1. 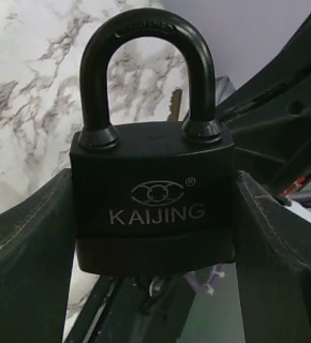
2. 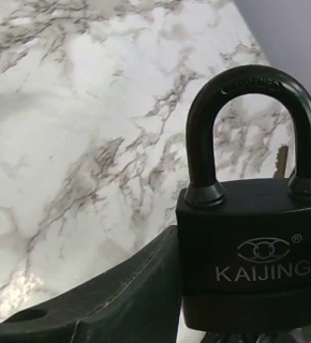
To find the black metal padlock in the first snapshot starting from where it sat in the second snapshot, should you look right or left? Left
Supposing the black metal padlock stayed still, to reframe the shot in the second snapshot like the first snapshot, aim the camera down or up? Down
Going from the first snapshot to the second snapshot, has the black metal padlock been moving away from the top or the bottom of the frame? The top
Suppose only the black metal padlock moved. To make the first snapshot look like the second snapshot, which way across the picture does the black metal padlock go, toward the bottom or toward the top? Toward the bottom
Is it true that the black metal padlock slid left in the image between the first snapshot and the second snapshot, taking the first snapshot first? No
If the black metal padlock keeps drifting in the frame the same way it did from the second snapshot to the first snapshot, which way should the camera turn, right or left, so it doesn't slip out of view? Left
